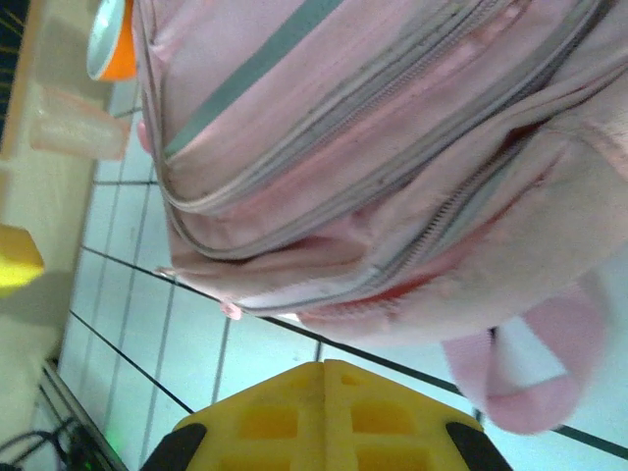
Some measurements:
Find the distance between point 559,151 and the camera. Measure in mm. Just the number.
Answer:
120
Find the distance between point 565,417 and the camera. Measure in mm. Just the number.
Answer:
151
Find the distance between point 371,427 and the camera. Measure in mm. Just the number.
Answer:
72
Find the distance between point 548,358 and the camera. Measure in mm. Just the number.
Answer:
158
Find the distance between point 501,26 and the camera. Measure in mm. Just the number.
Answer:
142
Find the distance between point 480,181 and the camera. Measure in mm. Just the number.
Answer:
132
